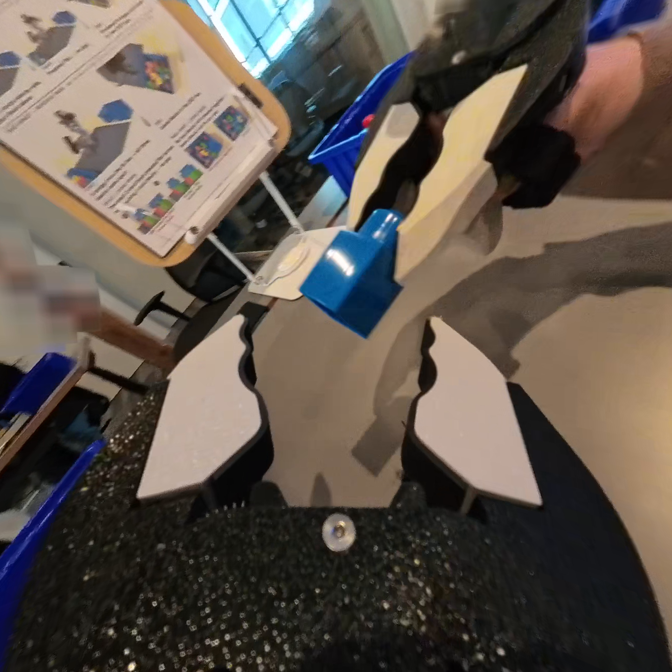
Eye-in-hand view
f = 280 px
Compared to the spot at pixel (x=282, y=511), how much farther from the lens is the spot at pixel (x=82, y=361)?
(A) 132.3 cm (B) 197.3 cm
A
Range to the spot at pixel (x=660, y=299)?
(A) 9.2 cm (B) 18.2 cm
B
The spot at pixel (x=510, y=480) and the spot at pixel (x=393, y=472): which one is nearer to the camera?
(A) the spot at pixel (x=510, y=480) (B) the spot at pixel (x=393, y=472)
A
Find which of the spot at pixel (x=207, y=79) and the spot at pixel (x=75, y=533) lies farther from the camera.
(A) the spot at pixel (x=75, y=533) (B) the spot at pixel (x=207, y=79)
B
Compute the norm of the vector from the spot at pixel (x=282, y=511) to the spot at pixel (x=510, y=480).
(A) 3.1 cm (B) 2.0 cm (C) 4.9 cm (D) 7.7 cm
C
